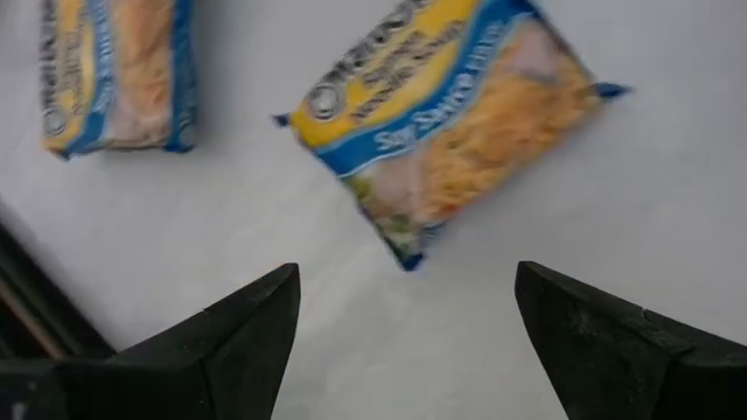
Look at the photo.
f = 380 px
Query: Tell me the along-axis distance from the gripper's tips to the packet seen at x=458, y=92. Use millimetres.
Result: 86 millimetres.
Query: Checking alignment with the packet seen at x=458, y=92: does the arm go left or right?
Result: Right.
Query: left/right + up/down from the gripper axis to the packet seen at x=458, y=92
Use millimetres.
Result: Right 27 millimetres, then up 48 millimetres.
